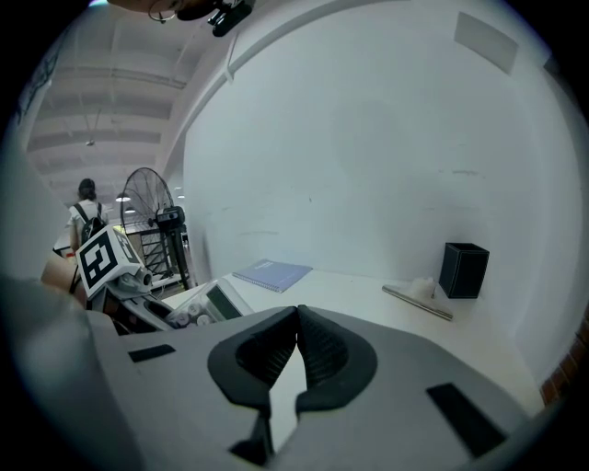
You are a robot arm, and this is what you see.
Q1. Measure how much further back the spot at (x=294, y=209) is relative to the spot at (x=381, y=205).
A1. 17.5 centimeters

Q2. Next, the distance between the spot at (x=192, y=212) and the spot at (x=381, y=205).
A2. 166.7 centimeters

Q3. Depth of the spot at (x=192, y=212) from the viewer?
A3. 130.1 centimeters

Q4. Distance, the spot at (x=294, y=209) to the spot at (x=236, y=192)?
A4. 43.9 centimeters

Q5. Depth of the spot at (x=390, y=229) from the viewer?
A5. 37.2 centimeters

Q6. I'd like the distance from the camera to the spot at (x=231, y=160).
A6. 77.0 centimeters

